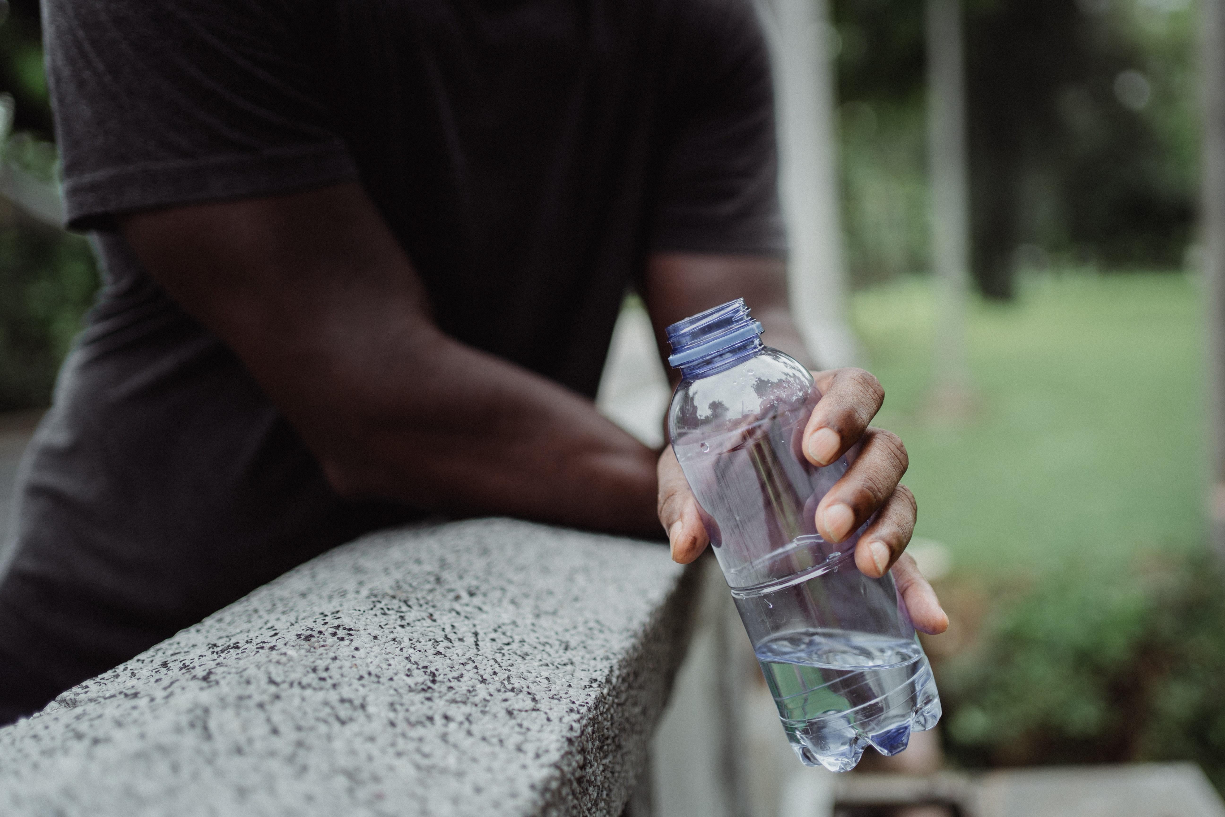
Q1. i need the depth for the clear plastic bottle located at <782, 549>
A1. 53.7 centimetres from the camera.

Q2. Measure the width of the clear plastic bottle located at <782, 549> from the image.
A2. About 5.5 centimetres across.

